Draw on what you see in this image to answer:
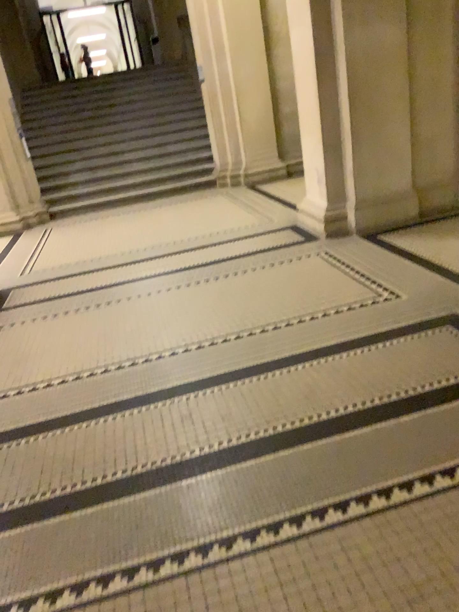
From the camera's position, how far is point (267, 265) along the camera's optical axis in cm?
433

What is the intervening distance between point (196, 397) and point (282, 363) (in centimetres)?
50

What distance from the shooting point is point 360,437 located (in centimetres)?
205

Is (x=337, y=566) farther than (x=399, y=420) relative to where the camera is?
No

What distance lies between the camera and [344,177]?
443 centimetres

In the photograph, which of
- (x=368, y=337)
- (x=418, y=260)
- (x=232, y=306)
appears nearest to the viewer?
(x=368, y=337)

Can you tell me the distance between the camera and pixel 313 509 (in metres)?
1.74

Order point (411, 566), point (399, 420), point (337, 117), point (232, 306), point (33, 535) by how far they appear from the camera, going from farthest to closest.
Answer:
point (337, 117) > point (232, 306) > point (399, 420) > point (33, 535) > point (411, 566)

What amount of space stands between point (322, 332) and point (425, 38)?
2.88 meters

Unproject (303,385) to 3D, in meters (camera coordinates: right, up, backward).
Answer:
(0.37, -0.42, -2.49)

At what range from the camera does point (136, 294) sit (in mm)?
4164

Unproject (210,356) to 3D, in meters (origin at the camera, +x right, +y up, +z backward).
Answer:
(-0.10, -0.33, -2.93)

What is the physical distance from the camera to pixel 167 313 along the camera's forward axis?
3.66 meters

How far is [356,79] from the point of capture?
4.11m

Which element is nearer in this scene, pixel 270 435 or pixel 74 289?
pixel 270 435

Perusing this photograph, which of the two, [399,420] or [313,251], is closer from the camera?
[399,420]

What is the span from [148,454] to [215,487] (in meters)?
0.39

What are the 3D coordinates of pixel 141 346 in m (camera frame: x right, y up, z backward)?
(-0.55, -0.30, -3.20)

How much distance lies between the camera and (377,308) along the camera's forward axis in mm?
3188

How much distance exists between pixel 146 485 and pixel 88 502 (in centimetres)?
22

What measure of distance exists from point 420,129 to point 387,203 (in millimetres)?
695

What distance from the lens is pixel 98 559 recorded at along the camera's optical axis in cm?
168

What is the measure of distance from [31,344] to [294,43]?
320 centimetres
